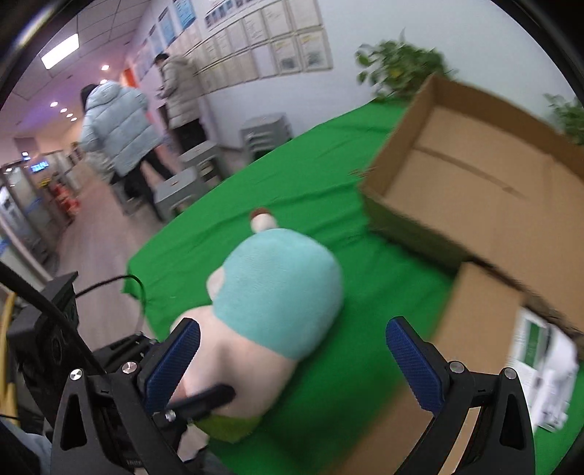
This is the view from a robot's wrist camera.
which is deeper the point at 323,234 or the point at 248,446 -> the point at 323,234
Give me the range from the camera to the point at 159,237. -> That's 44.6 centimeters.
Identify the one closer to the camera: the point at 450,140 or the point at 426,369. -> It's the point at 426,369.
Work out how far the point at 317,401 is from the camera's viewpoint. -> Approximately 19.6 centimeters.
How far is the point at 426,369 from the point at 317,401? -> It's about 16.8 centimeters.
What's the depth of the point at 236,223 in this frame? -> 41.2 centimeters from the camera.
